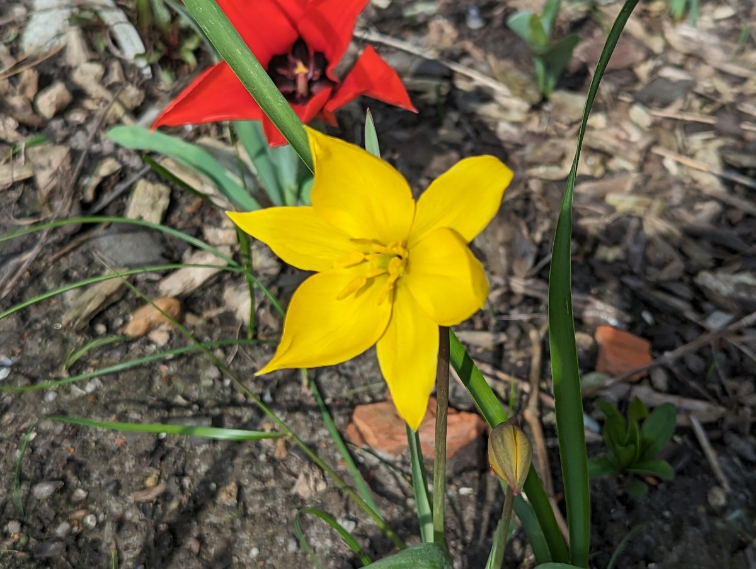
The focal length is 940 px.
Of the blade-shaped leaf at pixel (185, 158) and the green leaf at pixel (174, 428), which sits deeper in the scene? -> blade-shaped leaf
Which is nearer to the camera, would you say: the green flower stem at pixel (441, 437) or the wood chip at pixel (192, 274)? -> green flower stem
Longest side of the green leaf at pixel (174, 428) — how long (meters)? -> 0.075
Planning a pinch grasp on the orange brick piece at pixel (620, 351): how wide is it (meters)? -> 0.022
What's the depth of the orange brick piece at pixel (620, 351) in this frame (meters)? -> 0.359
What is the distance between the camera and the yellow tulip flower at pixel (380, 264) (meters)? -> 0.259
